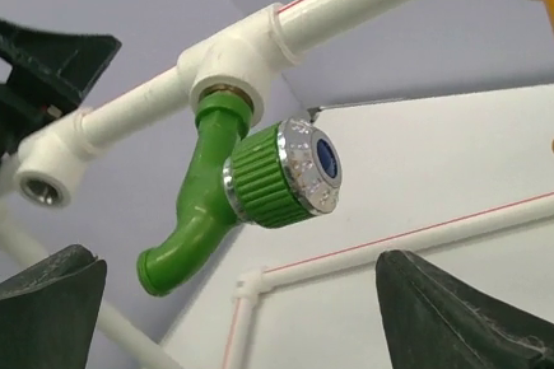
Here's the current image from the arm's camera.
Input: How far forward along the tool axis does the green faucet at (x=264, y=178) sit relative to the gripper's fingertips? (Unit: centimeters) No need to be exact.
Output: Close to 5 cm.
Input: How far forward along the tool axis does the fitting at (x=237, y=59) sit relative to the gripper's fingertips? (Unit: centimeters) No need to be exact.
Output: Close to 14 cm.
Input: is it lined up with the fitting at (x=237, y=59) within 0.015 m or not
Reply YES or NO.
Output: NO
